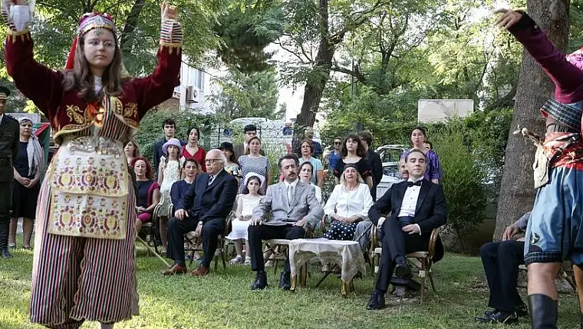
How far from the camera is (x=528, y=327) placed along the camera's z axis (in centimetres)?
594

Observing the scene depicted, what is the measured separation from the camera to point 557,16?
771 cm

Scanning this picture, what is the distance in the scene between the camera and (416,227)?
7.40 metres

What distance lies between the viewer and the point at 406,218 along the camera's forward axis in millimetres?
7770

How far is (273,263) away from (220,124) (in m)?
8.29

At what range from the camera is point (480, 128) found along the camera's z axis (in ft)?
46.0

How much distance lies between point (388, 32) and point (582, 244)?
75.3 ft

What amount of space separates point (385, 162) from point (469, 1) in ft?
37.7

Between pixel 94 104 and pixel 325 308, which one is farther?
pixel 325 308

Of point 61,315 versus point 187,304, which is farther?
point 187,304

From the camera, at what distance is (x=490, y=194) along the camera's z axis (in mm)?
13512

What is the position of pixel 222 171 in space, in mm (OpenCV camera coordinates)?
(-842, 88, 9355)

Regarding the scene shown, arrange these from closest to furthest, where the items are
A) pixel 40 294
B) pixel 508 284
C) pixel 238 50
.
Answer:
pixel 40 294 → pixel 508 284 → pixel 238 50

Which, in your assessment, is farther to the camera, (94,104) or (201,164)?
(201,164)

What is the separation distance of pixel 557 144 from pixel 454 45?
2169 centimetres

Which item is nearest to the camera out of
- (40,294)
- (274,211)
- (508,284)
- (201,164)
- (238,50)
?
(40,294)

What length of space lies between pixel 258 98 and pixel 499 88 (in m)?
15.7

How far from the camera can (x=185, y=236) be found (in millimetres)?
9489

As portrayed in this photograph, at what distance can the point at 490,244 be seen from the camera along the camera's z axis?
642 cm

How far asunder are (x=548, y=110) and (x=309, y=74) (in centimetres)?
1539

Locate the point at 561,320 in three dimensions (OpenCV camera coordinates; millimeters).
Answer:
(2217, 1284, 6292)

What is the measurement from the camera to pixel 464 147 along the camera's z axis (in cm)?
1327

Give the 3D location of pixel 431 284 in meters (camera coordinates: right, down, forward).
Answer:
(1.46, 1.25, 7.99)
